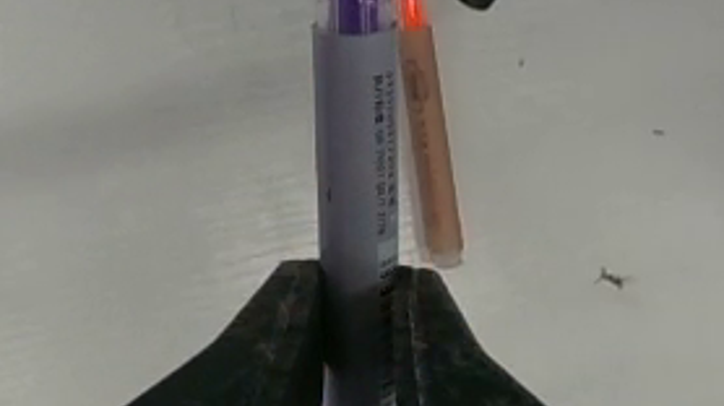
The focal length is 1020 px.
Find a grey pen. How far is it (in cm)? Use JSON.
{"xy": [358, 1], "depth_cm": 13.1}
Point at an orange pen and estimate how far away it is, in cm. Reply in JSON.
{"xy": [438, 235], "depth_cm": 34.5}
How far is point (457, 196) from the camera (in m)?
0.349
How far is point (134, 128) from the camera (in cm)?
30.1
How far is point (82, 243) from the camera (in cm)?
29.9
